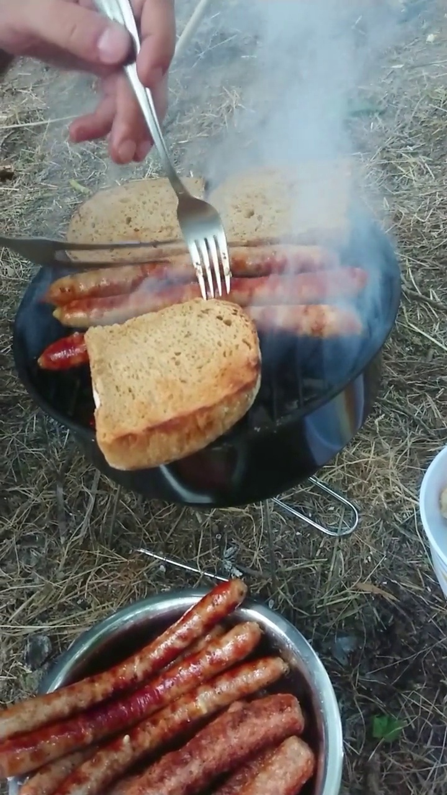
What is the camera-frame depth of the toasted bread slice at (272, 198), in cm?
54.9
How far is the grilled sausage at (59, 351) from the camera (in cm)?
45.7
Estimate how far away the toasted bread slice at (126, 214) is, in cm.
56.9
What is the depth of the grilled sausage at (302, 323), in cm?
44.0
